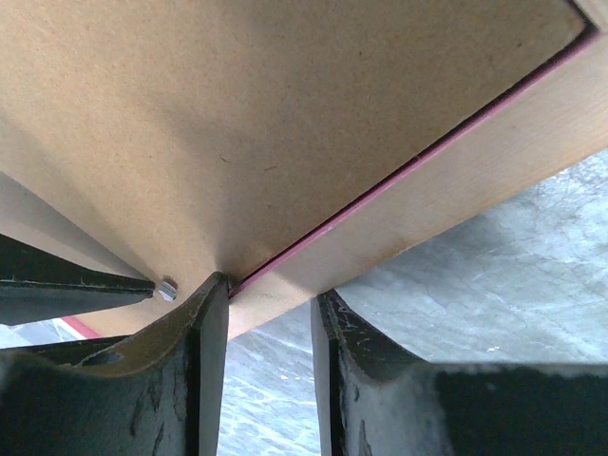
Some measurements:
sensor-to-pixel column 425, row 343 distance (centimetres)	14.8
additional distance pixel column 112, row 163 beyond pixel column 428, row 128 (centimetres)	5.3
pixel column 425, row 343 to pixel column 60, row 435 straight line (centimetres)	12.8
depth reading for pixel column 60, row 435 (centimetres)	4.3
